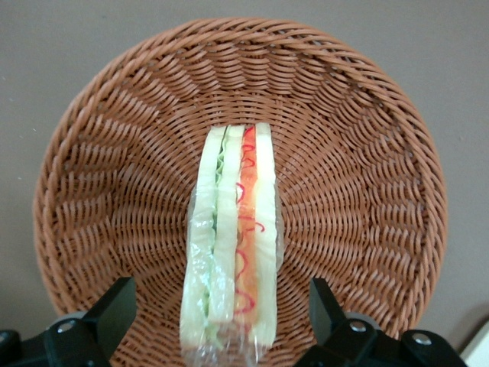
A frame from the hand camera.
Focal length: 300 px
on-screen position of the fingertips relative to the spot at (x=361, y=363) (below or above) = Above.
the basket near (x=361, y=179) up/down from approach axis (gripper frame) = Up: 44 mm.
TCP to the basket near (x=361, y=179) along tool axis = 96 mm.
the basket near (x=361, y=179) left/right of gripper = Right.
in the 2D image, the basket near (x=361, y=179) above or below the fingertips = Above.
